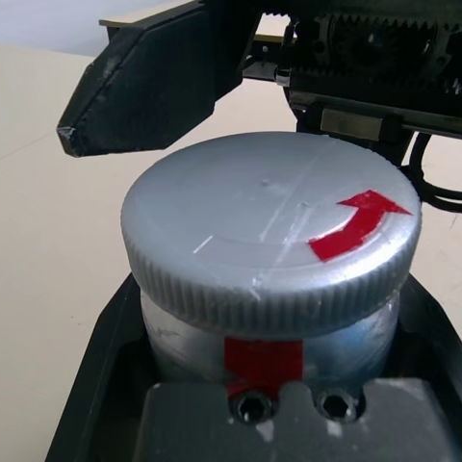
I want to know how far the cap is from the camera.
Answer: The distance between the camera and the cap comes out to 2.9 in.
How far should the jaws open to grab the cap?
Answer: A grasp on the cap requires a jaw opening of about 2.2 in.
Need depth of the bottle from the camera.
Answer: The distance between the camera and the bottle comes out to 2.9 in.
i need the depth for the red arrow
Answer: The photo places the red arrow at a depth of 2.7 in.
